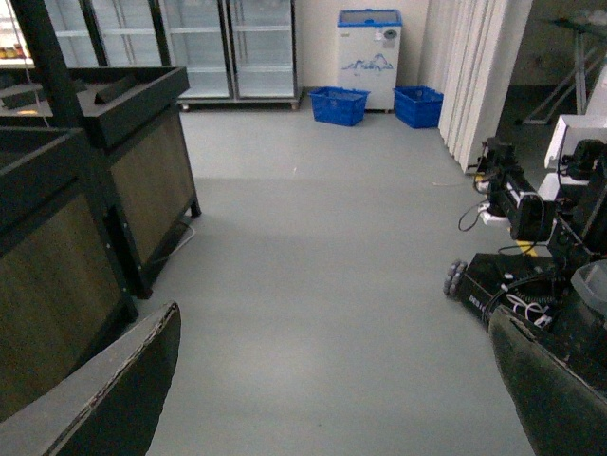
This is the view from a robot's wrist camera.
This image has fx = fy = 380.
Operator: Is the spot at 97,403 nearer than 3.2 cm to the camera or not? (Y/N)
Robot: N.
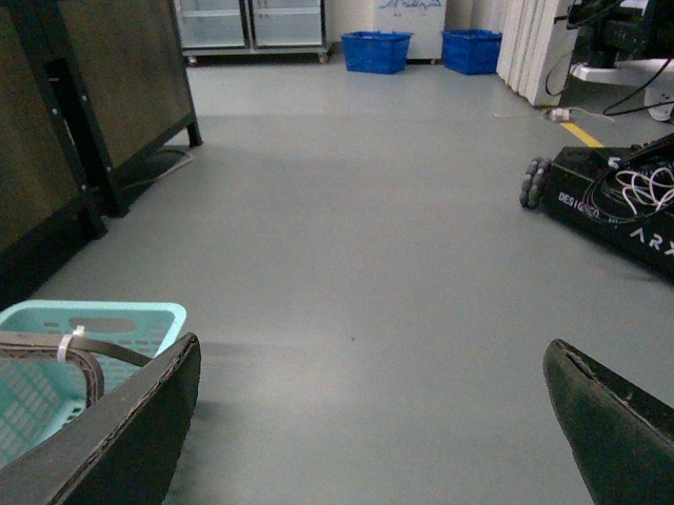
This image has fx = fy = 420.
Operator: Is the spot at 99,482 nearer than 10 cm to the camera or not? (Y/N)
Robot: Y.
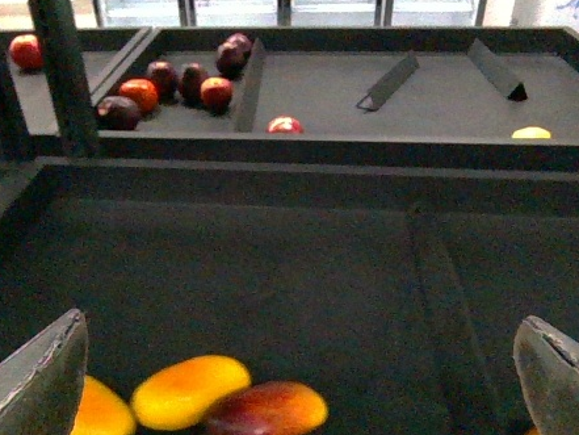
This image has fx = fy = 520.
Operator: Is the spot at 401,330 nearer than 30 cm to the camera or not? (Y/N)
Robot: N.
